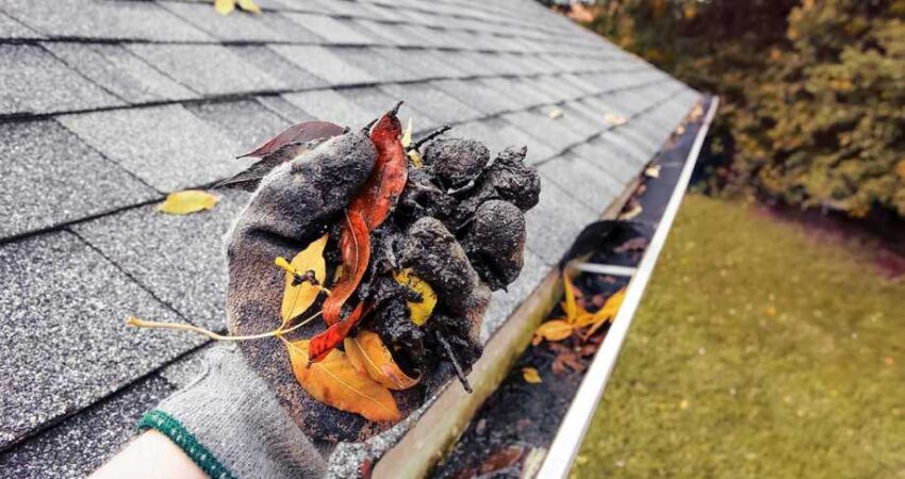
Depth of the red leaf at x=383, y=172 from the viewer (mm)?
332 mm.
If you measured the stem at x=213, y=334 with a tape, what would you get along its longest side (mm)?
83 mm.
distance from camera to the handful of debris at x=369, y=265 (mm)?
322 mm.
Could you estimate how far the yellow leaf at x=341, y=384 is from the camera (mm)?
320 mm.
